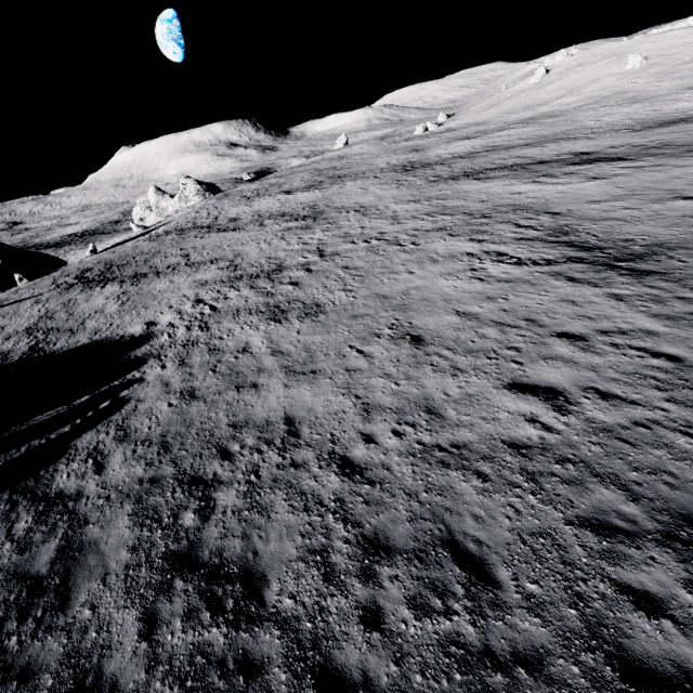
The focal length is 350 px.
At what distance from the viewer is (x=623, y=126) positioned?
42.7 metres

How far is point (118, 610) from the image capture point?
22.0 feet

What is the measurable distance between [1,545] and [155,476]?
3671 millimetres

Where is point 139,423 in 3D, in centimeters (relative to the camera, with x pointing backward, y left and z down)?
(-1205, 721, 269)

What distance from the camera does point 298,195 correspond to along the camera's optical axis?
51.5m

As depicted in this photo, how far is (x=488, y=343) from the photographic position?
464 inches

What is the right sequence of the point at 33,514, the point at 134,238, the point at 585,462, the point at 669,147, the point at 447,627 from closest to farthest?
the point at 447,627
the point at 585,462
the point at 33,514
the point at 669,147
the point at 134,238

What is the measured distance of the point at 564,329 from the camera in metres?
11.6

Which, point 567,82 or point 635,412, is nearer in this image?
point 635,412

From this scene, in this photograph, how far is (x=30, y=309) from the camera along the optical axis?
1041 inches

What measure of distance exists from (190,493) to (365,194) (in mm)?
38890

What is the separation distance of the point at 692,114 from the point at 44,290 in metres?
70.4

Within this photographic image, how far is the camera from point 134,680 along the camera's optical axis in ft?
18.4

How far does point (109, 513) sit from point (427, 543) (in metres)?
7.95

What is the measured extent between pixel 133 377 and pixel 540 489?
15.5 meters

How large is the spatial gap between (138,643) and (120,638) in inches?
16.3

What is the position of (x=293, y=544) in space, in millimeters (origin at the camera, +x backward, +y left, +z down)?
(-7129, 1080, 4066)

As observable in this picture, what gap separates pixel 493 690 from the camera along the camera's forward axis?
4.62 m

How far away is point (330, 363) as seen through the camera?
504 inches

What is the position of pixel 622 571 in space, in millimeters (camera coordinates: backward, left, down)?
(-5496, -4371, 3564)

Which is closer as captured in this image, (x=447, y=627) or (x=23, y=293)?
(x=447, y=627)

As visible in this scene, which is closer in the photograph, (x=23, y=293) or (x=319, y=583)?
(x=319, y=583)

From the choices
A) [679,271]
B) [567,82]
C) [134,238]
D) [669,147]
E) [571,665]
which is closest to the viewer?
[571,665]
